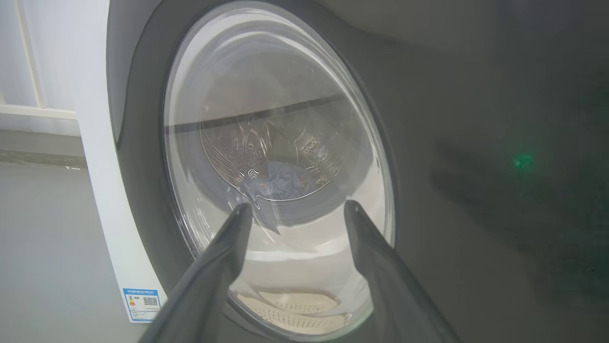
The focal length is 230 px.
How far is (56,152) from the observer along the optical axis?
37.38 inches

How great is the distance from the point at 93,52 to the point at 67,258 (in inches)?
26.44

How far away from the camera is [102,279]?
0.585 metres

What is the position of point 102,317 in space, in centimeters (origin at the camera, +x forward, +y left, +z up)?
(49.8, 46.1, -34.5)

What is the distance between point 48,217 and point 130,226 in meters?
0.676

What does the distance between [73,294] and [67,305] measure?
0.032 meters

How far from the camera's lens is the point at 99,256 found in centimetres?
64.7

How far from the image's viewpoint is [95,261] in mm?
630

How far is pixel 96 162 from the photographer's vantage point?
334 millimetres

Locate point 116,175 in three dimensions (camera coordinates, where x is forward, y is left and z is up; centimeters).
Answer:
(34.6, 28.7, -1.5)

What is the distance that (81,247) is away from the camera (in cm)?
66.3

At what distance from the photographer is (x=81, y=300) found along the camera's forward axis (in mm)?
522

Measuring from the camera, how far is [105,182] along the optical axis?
34.8 cm

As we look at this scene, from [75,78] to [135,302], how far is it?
0.438 metres

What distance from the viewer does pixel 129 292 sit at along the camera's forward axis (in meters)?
0.448

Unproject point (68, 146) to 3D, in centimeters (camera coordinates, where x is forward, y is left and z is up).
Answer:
(99.2, 105.9, 8.7)
